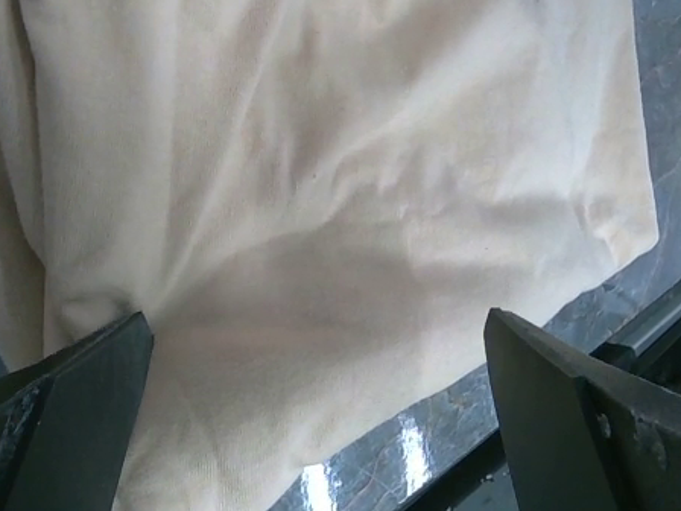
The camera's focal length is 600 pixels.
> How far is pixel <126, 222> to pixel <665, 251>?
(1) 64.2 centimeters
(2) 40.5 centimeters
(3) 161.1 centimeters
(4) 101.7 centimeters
2
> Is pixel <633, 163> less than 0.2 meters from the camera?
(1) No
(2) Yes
1
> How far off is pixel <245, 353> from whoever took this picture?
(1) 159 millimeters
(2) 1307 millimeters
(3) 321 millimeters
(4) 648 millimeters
1
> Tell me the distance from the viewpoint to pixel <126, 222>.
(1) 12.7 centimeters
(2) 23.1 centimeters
1
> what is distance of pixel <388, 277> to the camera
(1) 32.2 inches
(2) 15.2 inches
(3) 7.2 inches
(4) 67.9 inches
3
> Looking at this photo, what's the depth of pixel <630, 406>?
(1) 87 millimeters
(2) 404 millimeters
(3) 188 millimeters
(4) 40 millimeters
1
